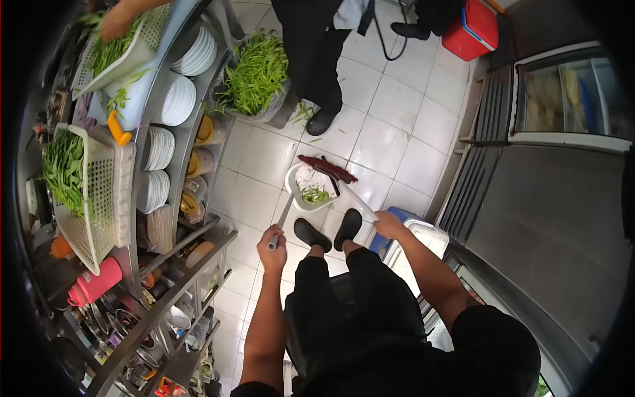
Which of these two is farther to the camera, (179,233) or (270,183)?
(270,183)

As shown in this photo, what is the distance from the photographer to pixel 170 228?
0.687 m

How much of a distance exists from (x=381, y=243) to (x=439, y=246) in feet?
1.156

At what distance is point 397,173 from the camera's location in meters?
1.230

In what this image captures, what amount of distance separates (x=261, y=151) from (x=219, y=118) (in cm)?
36.5

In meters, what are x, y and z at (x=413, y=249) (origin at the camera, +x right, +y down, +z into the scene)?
(0.223, 0.136, 0.481)

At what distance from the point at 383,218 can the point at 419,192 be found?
0.780 meters

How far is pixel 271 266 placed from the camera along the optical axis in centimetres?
47.6

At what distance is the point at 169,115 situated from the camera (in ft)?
1.712

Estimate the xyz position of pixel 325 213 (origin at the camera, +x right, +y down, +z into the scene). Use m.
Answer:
(-0.010, 0.103, 1.246)

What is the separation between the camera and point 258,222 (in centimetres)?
129.5

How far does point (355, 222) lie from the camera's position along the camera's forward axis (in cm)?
126.7

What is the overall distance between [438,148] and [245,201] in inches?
52.50

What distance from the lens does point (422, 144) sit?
1198mm

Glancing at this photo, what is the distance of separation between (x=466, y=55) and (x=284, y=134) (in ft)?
4.788

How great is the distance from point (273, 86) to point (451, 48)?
1.366m

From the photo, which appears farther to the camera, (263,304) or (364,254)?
(364,254)

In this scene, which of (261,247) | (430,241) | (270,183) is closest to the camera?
(261,247)

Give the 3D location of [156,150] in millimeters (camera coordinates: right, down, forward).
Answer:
(-586, -155, 510)

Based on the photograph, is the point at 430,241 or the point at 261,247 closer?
the point at 261,247

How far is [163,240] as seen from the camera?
64.2 centimetres

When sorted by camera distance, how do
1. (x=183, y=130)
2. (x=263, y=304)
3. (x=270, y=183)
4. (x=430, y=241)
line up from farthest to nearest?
(x=270, y=183) > (x=430, y=241) > (x=183, y=130) > (x=263, y=304)

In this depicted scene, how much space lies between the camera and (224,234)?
128.5cm
